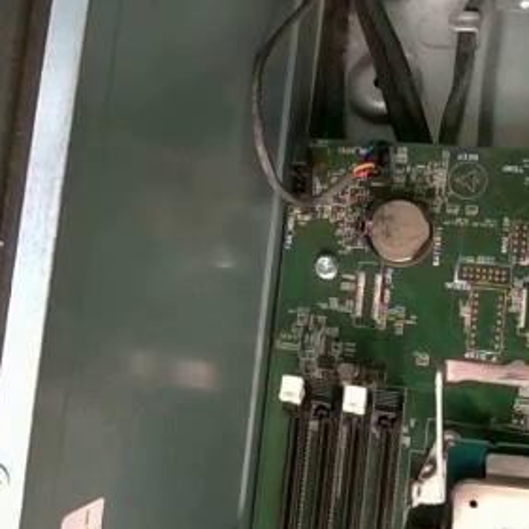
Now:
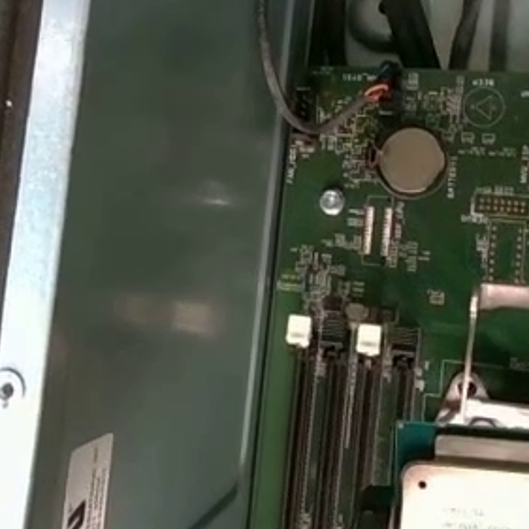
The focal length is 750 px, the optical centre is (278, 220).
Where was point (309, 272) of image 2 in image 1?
[305, 332]
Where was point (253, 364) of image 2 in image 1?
[251, 417]
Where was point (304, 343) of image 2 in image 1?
[296, 401]
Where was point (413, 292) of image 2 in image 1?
[400, 354]
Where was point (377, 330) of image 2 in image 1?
[363, 391]
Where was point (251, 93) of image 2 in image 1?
[246, 173]
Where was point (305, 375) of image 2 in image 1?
[299, 430]
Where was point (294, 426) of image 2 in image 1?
[289, 476]
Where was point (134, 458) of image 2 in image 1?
[125, 516]
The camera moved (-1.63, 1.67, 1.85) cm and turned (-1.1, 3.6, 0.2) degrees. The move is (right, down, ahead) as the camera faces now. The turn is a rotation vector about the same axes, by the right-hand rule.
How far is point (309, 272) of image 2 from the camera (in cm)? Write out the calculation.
Match in image 1: (305, 332)
Lens distortion: small
Corrected for the turn = (305, 332) rotated by (1.1, -3.6, -0.2) degrees = (258, 317)
Parallax in x = 258 - 309 = -51 px
Pixels from centre = 258 - 278 = -20 px
Depth = (focal length · move right - pixels from centre · move ahead) / parallax = (750 · (-1.63) - (-20) · 1.85) / (-51) = (-1222.5 - (-37)) / (-51) = -1185.5 / (-51) = 23.2 cm
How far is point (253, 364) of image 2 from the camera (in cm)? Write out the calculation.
Match in image 1: (251, 417)
Lens distortion: small
Corrected for the turn = (251, 417) rotated by (1.1, -3.6, -0.2) degrees = (205, 403)
Parallax in x = 205 - 253 = -48 px
Pixels from centre = 205 - 278 = -73 px
Depth = (focal length · move right - pixels from centre · move ahead) / parallax = (750 · (-1.63) - (-73) · 1.85) / (-48) = (-1222.5 - (-135.05)) / (-48) = -1087.45 / (-48) = 22.7 cm
